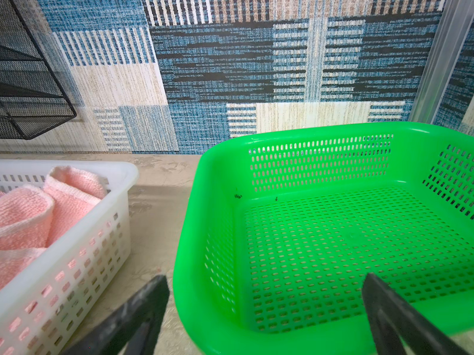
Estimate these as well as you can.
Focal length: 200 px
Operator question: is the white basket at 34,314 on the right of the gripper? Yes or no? No
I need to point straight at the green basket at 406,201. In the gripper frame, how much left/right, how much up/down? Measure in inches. The gripper should go 8.8 inches to the right and 3.5 inches down.
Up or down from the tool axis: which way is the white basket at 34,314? For pointing at the white basket at 34,314, the required vertical shift in the gripper's frame is down.
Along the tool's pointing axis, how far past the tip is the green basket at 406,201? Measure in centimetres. Roughly 19.8 centimetres.
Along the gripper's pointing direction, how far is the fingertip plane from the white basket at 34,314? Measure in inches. Roughly 1.0 inches.
